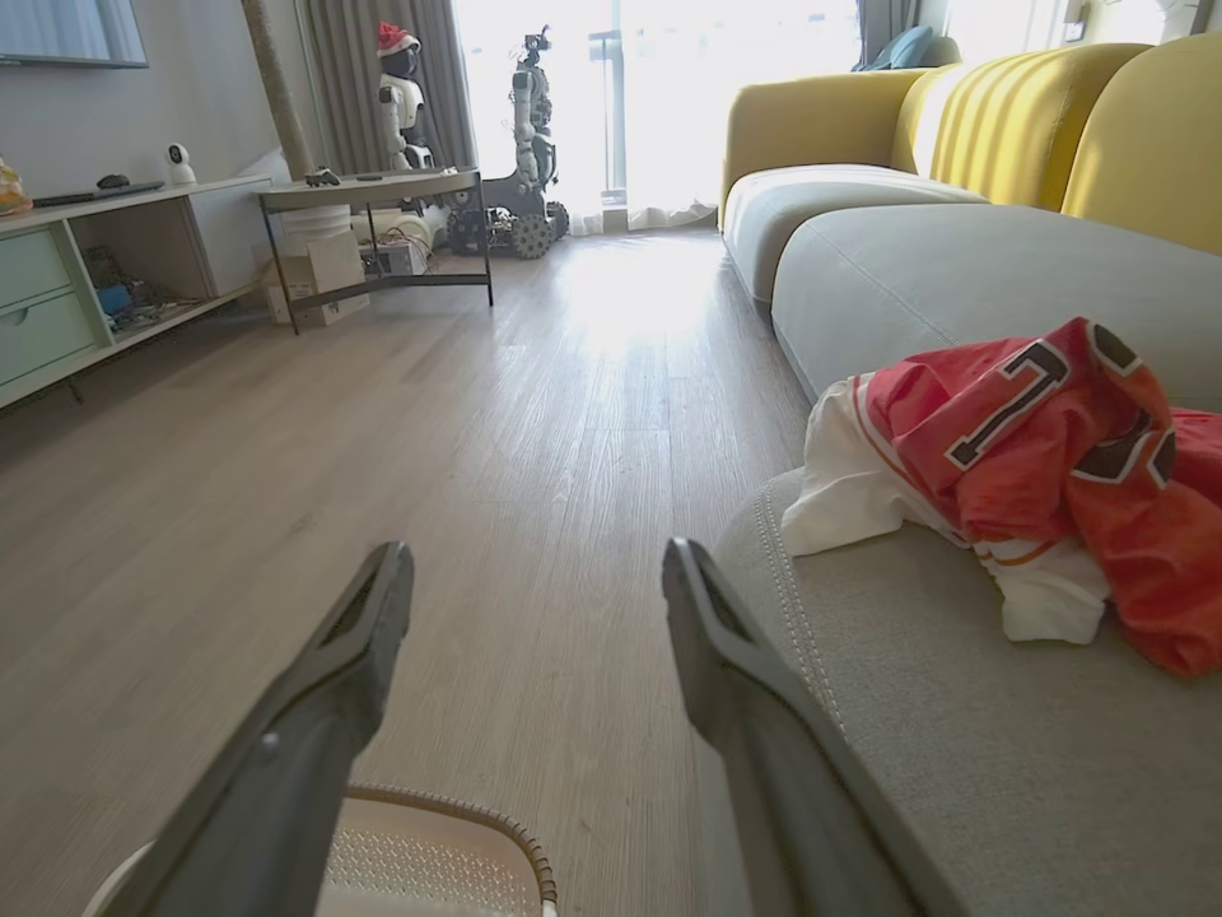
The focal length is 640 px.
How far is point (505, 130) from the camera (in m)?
3.80
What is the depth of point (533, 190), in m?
3.33
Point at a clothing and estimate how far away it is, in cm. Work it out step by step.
Pixel: (1011, 443)
Opposite edges: (1018, 638), (1130, 350)
Size in the image = √((1130 - 1018)² + (638 - 350)²) = 309 px
True size ≈ 13.1 cm
Depth = focal length × true size / size in the image = 640 × 13.1 / 309 = 27.1 cm
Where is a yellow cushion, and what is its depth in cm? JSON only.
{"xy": [1214, 144], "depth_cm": 99.1}
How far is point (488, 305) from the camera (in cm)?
251.5
